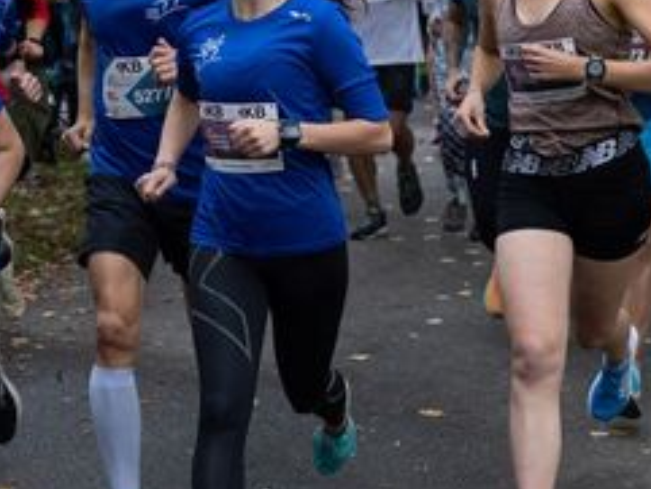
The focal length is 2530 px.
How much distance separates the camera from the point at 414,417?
403 inches

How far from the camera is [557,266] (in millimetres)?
7721

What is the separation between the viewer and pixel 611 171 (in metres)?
7.90

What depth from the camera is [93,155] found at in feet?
26.8

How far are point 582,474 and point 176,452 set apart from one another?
59.5 inches

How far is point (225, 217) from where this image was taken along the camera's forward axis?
7.17 metres

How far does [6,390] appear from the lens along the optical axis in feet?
28.6

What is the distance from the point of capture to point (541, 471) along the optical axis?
24.5ft

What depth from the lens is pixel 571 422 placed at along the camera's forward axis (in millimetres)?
10134

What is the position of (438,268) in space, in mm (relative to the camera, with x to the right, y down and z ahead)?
(624, 136, 14116)

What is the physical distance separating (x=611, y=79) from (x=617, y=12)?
0.68ft

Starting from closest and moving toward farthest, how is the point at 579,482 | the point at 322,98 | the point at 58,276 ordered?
the point at 322,98, the point at 579,482, the point at 58,276

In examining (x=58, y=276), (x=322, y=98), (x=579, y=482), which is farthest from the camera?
(x=58, y=276)

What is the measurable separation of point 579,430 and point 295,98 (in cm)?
326

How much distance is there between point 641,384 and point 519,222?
3216mm

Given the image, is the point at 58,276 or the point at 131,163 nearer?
the point at 131,163

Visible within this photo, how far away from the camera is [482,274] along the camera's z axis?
13.9 metres

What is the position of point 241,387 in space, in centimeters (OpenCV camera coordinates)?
(-23, 40, 700)

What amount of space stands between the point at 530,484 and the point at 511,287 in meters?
0.62

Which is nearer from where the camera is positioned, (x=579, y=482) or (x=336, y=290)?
(x=336, y=290)

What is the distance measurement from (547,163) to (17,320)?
518 centimetres

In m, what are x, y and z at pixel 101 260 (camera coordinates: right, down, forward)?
(-0.69, 0.05, 7.79)
